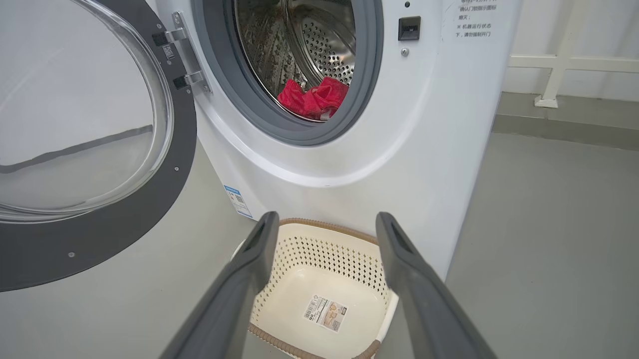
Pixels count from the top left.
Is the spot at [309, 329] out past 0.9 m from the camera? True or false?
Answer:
False.
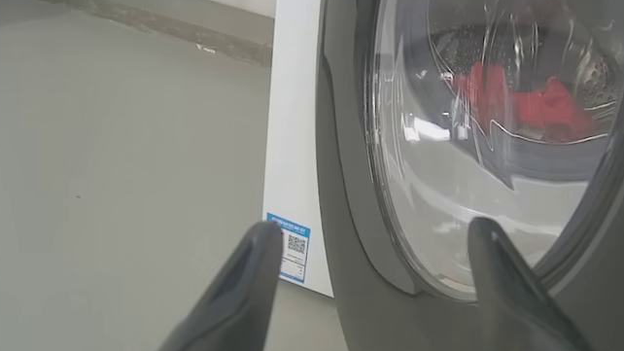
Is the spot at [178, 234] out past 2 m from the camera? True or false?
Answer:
False.
